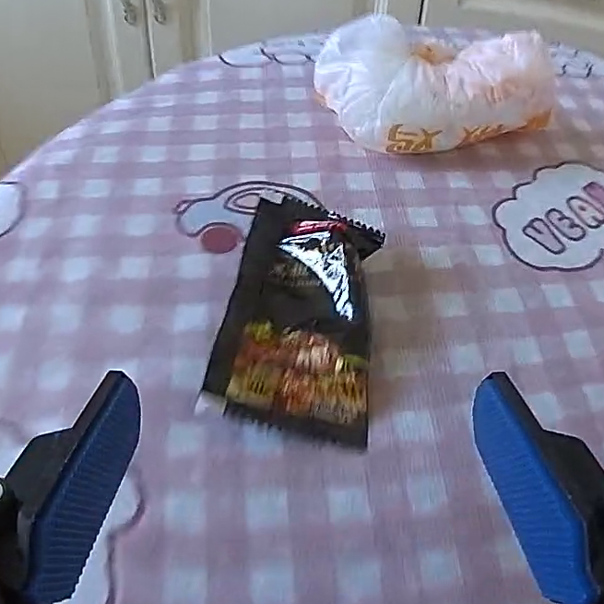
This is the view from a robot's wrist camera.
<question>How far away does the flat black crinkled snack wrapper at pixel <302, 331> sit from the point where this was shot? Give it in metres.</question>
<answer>About 0.187 metres</answer>
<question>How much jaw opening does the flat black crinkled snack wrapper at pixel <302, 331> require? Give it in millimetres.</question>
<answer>About 50 millimetres</answer>
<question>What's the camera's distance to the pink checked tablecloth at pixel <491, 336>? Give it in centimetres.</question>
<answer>About 20.3 centimetres</answer>
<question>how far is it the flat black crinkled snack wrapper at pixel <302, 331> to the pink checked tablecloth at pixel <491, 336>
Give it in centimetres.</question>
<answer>About 7.2 centimetres</answer>
